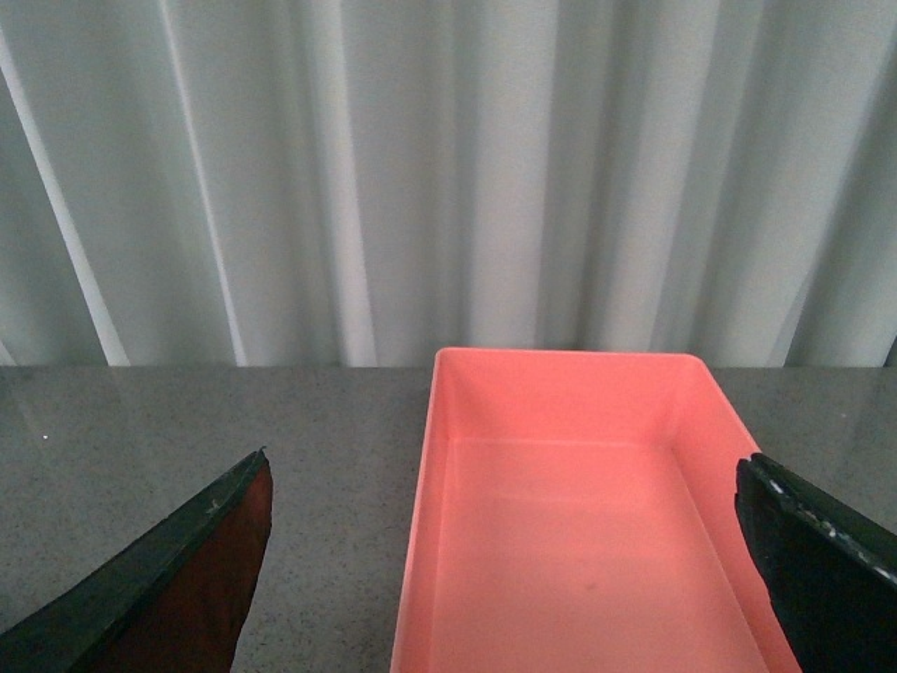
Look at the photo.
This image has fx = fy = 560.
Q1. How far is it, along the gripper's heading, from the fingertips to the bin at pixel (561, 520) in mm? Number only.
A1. 255

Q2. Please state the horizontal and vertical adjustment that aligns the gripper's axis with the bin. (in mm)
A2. 86 to the right, 293 down

